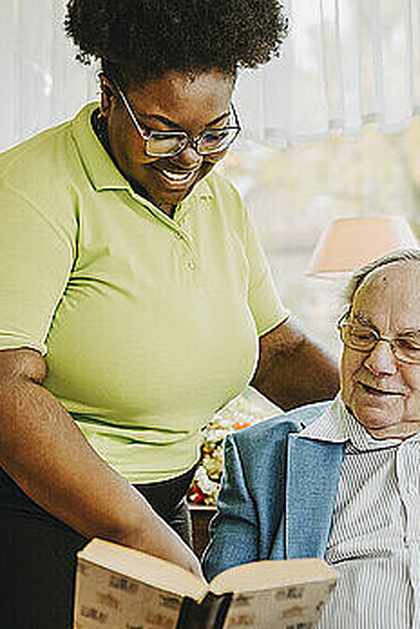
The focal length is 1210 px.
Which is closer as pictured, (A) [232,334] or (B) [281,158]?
(A) [232,334]

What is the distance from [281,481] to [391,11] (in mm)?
1411

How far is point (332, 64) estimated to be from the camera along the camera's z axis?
112 inches

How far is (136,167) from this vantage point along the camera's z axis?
1628mm

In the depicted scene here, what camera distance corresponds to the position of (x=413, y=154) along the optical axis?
398cm

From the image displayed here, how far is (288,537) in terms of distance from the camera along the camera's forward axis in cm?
173

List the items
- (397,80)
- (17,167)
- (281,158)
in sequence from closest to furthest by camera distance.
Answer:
(17,167), (397,80), (281,158)

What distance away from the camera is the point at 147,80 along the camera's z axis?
61.0 inches

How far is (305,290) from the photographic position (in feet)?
12.9

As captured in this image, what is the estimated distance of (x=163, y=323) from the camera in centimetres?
164

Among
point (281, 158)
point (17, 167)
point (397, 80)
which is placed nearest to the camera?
point (17, 167)

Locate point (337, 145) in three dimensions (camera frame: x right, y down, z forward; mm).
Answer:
(432, -569, 4111)

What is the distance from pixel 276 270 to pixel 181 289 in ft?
7.57

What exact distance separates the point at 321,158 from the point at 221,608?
301cm

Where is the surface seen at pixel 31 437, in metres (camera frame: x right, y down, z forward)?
(-0.22, 0.15, 1.47)

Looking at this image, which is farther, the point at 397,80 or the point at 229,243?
the point at 397,80

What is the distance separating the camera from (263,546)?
1767 millimetres

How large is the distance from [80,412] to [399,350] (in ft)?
1.58

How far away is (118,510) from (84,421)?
224 millimetres

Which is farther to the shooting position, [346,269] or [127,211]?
[346,269]

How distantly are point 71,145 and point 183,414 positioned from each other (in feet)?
1.32

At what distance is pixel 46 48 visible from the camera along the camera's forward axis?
322 cm

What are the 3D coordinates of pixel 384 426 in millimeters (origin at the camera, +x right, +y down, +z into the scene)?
(259, 166, 1789)
